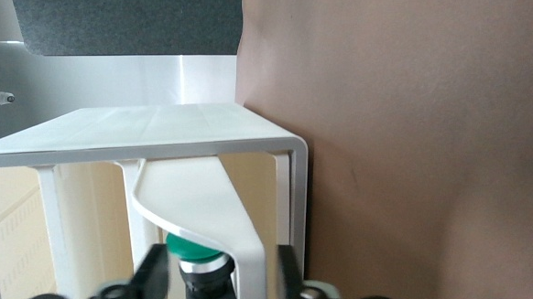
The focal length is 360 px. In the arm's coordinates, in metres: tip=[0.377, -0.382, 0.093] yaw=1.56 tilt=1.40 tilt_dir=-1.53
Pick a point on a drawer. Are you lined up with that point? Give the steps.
Drawer: at (222, 229)
Spot straight below the gripper: (412, 254)
Error right in the image ~ -0.002 m
Error up in the image ~ 0.020 m
Image right, in the arm's axes = (cos(yaw), sin(yaw)) = (cos(1.56), sin(1.56)) = (0.011, 1.000)
Image up, in the arm's axes = (-sin(yaw), cos(yaw)) = (-1.000, 0.011)
Move = error right * image right + error up * image up = -0.002 * (0.011, 1.000) + 0.020 * (-1.000, 0.011) = (-0.020, -0.002) m
New position = tip + move = (0.377, -0.382) + (-0.020, -0.002) = (0.357, -0.384) m
Distance to move = sqrt((-0.020)**2 + (-0.002)**2) = 0.02010 m
Lined up (within 0.02 m)? 0.02010 >= 0.02, so no
